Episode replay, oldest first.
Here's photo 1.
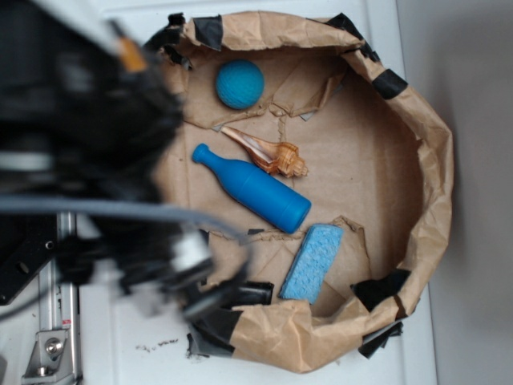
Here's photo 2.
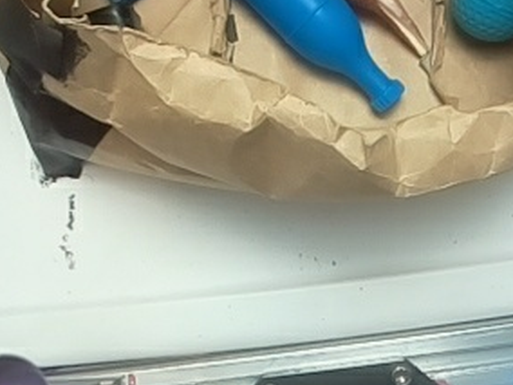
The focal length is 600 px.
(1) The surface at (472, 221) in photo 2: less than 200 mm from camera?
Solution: No
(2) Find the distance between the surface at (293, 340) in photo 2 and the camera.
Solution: Around 282 mm
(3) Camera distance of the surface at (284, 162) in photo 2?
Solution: Around 188 mm
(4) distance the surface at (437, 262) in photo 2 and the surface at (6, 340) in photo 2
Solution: Around 212 mm
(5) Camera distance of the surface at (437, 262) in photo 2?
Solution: Around 280 mm
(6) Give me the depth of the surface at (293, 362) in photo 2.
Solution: Around 282 mm
